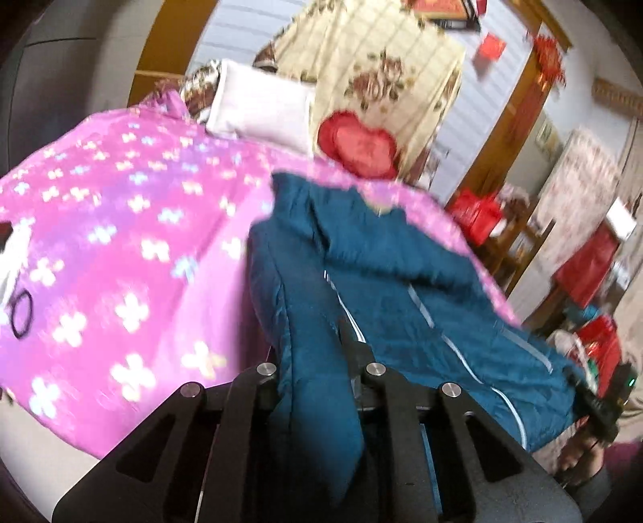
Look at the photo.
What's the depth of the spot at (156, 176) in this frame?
36.8 centimeters.
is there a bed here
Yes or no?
Yes.
